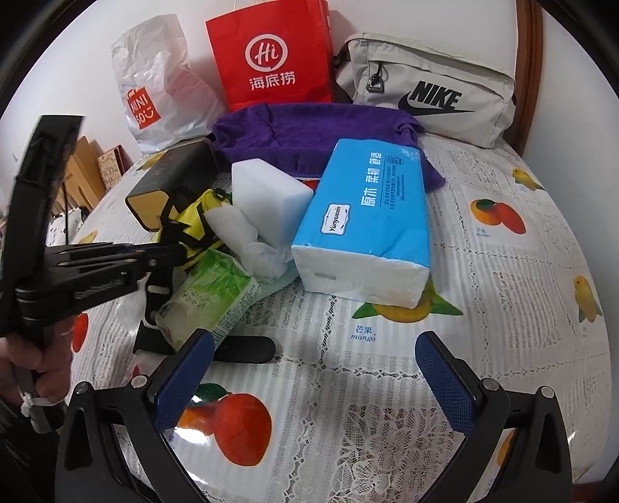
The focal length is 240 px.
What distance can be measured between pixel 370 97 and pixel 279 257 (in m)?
0.361

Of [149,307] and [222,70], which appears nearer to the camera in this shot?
[149,307]

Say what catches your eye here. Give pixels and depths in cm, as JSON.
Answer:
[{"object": "crumpled white paper", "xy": [247, 240], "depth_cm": 17.7}, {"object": "blue tissue pack", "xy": [367, 221], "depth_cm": 14.6}, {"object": "shiny plastic cloth", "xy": [484, 271], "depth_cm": 17.8}, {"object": "grey pouch", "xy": [426, 84], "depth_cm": 28.6}]

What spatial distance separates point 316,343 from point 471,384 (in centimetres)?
11.1

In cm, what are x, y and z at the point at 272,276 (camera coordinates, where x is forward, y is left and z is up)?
(17.9, 3.2, -1.0)

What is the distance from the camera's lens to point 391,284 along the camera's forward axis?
14.9 centimetres

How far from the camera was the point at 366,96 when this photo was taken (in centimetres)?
34.8

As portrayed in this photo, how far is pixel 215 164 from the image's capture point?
0.963 feet

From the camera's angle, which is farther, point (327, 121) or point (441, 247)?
point (327, 121)

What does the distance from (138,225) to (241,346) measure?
0.259m

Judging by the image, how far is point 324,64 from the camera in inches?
13.03

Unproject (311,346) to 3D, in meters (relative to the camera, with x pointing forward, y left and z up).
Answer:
(0.158, 0.002, -0.057)

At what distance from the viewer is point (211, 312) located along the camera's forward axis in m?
0.146

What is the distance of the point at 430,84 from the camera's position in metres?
0.283

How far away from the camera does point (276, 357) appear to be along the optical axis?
0.155 meters

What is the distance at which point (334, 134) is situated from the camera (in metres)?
0.347

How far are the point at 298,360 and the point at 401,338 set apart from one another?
0.073 meters
